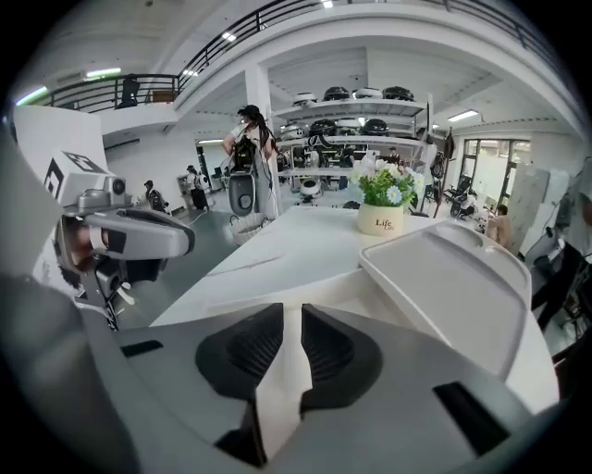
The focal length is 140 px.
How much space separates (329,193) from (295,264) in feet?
7.24

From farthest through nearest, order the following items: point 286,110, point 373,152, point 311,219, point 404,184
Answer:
point 373,152, point 286,110, point 311,219, point 404,184

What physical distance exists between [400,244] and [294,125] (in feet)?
6.57

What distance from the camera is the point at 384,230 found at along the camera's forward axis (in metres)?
0.31

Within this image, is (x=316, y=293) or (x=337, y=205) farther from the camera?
(x=337, y=205)

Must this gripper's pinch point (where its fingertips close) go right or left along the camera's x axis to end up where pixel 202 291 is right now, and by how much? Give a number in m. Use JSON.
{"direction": "left", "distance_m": 0.170}

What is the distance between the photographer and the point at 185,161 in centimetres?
349.6

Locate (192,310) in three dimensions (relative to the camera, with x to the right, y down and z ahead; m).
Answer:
(-0.173, 0.127, 0.187)

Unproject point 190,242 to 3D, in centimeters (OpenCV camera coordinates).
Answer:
(-10.2, 0.7, 11.6)

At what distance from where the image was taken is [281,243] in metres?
0.34

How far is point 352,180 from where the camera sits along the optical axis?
0.29 m

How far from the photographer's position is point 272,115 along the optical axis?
5.140 ft

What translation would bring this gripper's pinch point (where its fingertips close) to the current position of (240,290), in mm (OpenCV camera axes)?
(-88, 43, 119)

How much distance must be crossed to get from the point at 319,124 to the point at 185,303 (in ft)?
6.54

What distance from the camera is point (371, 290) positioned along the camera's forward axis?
0.16 m

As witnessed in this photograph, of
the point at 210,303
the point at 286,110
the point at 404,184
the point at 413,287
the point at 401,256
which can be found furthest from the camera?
the point at 286,110

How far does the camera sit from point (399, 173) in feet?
0.83

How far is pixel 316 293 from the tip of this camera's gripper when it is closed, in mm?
52

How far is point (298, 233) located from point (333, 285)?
24.6cm

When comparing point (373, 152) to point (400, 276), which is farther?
point (373, 152)

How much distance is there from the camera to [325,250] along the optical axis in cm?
30.3

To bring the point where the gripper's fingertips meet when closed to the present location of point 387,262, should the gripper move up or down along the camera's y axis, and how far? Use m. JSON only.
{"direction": "up", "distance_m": 0.021}

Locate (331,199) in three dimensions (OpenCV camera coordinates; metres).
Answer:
(0.540, -0.533, 2.016)

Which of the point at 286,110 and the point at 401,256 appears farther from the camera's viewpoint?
the point at 286,110

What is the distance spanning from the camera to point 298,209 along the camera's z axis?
0.56 m

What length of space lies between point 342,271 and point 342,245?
0.08 m

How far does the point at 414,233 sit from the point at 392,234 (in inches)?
6.17
